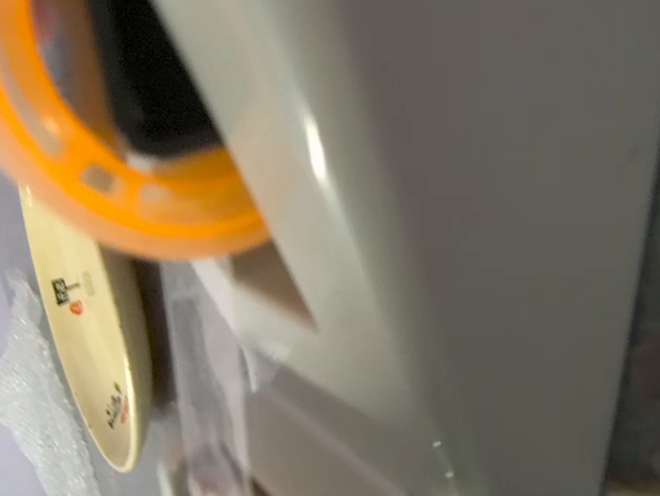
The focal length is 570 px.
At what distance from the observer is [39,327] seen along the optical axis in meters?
0.451

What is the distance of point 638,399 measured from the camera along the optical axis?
0.069 m

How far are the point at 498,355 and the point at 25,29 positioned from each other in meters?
0.047

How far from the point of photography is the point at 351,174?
41 mm

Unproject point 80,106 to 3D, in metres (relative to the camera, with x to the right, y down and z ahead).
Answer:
(-0.019, -0.010, 0.044)

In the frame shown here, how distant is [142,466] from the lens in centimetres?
28.9

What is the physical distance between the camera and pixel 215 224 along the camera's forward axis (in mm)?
50

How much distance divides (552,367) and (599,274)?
0.40 inches

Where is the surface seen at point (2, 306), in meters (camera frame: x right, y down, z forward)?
(-0.427, 0.072, 0.723)

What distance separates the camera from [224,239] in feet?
0.166

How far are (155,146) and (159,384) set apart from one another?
0.649ft

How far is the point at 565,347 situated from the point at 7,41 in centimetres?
5.7

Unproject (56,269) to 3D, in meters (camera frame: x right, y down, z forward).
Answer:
(-0.146, 0.011, 0.297)

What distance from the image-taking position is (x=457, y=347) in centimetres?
5.1

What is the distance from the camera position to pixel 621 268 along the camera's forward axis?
62 millimetres

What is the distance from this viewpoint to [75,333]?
0.298 m
